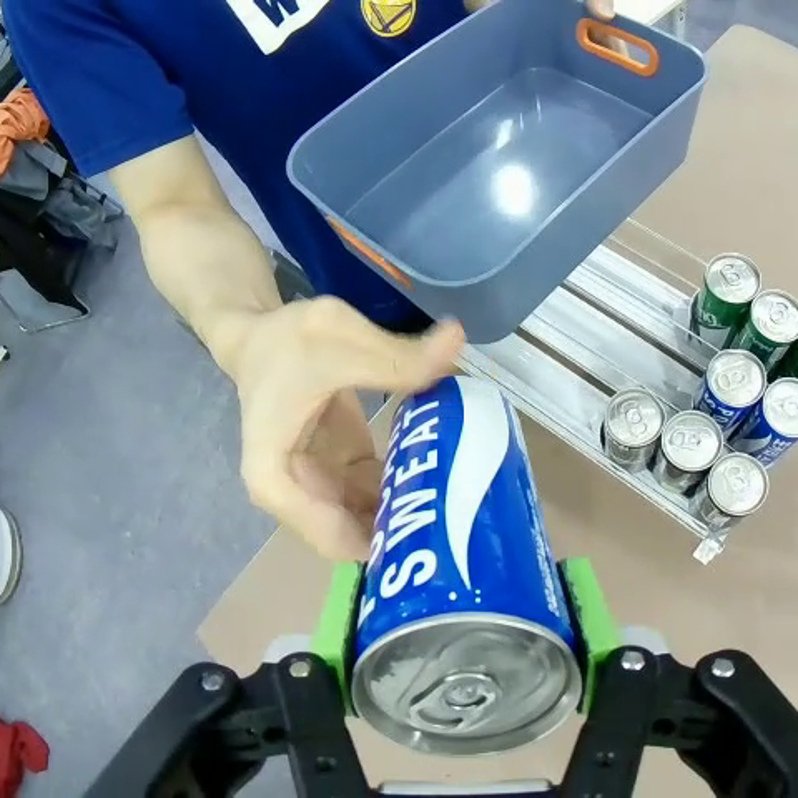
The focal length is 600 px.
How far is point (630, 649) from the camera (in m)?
0.106
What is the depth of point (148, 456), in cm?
174.7
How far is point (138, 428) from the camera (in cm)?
178.8
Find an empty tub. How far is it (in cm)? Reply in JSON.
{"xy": [506, 175], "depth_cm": 47.7}
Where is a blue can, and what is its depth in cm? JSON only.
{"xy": [461, 557], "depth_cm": 12.2}
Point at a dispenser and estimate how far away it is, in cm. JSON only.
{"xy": [587, 351], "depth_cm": 64.0}
